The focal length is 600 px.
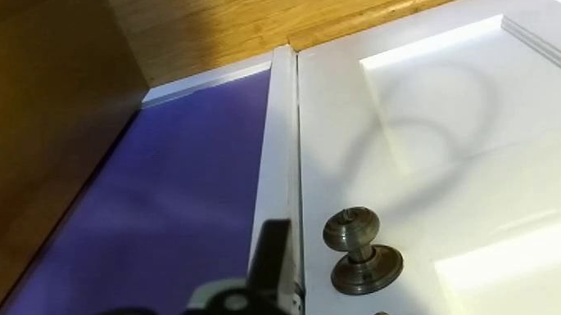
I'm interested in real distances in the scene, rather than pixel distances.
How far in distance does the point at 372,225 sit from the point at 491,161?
22.0 centimetres

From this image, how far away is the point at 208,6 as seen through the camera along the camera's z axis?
1.35m

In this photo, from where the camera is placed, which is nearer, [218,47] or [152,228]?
[152,228]

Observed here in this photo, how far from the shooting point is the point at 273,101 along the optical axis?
106.3 centimetres

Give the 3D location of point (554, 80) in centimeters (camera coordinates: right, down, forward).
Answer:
(38.2, -10.8, 81.0)

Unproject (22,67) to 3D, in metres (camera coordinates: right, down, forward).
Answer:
(-0.378, -0.132, 0.936)

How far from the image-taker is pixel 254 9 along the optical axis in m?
1.36

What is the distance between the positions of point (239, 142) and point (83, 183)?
0.26 metres

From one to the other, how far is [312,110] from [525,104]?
0.36m

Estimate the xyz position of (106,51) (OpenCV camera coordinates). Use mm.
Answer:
(-347, -213, 1257)

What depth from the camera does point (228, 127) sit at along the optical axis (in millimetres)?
1066

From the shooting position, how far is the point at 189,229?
0.76 meters

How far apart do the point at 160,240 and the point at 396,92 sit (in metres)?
0.47

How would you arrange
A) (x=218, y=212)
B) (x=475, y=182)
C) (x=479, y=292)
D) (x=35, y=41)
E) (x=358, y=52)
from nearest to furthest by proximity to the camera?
(x=479, y=292)
(x=475, y=182)
(x=218, y=212)
(x=35, y=41)
(x=358, y=52)

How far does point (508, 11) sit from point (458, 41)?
0.12 metres

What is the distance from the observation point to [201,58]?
4.612ft

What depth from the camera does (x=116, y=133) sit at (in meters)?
1.20

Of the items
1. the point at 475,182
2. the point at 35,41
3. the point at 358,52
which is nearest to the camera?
the point at 475,182

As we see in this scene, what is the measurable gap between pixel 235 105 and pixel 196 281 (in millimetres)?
567

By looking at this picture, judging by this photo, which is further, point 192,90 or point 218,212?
point 192,90

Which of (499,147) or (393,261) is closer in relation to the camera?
(393,261)

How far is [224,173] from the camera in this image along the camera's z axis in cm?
88.6

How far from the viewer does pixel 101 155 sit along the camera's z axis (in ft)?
3.63
